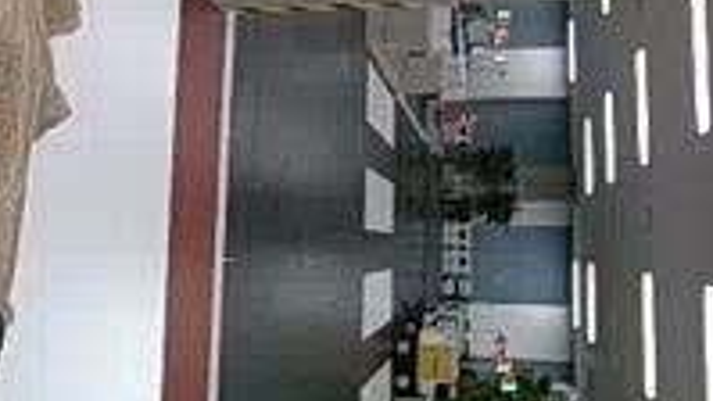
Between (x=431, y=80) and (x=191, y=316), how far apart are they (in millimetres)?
6227

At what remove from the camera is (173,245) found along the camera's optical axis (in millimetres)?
2650

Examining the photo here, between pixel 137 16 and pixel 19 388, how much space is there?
0.268 metres

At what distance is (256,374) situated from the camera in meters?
3.711

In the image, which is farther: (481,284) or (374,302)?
(481,284)

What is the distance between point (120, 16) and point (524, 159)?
11895 millimetres

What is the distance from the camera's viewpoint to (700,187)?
6.449m

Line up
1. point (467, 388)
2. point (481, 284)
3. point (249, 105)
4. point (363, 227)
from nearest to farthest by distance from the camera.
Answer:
point (249, 105)
point (363, 227)
point (467, 388)
point (481, 284)

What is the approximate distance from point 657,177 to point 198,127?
6.337 metres

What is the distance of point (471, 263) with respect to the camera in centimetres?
1208.5

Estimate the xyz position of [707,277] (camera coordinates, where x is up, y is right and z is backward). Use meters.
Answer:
(-0.578, 2.700, -6.266)

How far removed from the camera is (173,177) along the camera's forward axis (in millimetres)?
2627

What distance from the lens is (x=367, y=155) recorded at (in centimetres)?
696.2

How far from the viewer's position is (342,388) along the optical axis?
594.1 centimetres

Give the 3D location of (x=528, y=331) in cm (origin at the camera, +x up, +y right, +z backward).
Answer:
(-189.6, 250.8, -1189.7)

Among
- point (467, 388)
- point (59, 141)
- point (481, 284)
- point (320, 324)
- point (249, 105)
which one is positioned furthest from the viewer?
point (481, 284)

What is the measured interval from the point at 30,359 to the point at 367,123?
6569mm

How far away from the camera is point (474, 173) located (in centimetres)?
1223.5

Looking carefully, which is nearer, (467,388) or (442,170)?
(467,388)

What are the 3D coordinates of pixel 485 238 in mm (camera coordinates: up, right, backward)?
(-543, 1933, -12083)

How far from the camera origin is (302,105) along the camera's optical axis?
4.461 m

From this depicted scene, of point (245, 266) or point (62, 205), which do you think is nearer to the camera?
point (62, 205)

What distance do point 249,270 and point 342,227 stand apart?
92.33 inches
